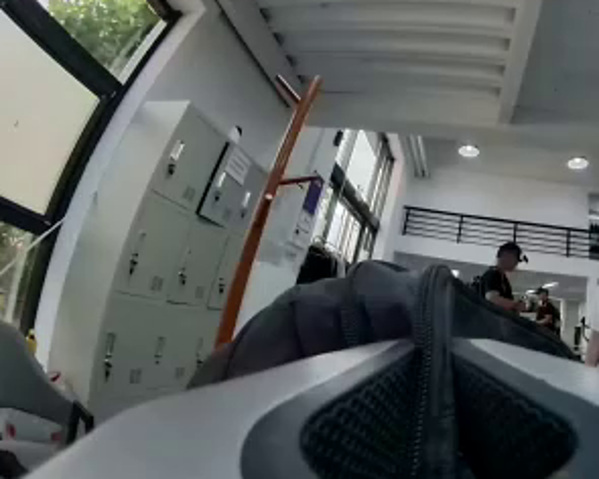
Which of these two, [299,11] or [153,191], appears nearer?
[153,191]

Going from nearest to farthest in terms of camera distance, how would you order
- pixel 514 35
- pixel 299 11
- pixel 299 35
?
pixel 514 35, pixel 299 11, pixel 299 35

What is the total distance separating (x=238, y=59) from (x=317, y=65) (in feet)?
2.137

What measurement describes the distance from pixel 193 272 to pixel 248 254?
1126 mm

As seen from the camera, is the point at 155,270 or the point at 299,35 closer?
the point at 155,270

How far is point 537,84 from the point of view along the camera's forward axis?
1543 mm

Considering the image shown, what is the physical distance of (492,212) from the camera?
15.945ft

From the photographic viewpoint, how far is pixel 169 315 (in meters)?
1.627

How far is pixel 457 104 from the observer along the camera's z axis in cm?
201.4

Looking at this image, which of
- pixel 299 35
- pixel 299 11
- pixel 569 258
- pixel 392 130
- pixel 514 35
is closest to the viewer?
pixel 514 35

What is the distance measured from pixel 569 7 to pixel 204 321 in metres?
2.725

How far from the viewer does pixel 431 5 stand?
1384mm

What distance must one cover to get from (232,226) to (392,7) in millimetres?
1644

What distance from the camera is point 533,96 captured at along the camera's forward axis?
5.433ft

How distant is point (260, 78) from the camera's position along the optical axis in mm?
2387

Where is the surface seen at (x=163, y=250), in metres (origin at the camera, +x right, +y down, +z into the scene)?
(-0.641, 0.060, 1.538)

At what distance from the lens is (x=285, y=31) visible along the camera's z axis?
210.4cm

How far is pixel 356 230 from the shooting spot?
209.83 inches

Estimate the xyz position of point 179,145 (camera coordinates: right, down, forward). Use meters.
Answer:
(-0.578, -0.418, 1.479)

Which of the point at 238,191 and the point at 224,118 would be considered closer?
the point at 238,191

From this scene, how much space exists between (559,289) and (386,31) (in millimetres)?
5822

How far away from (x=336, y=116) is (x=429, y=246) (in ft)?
12.367

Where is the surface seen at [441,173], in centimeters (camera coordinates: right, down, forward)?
(270.7, -128.3, 546.4)
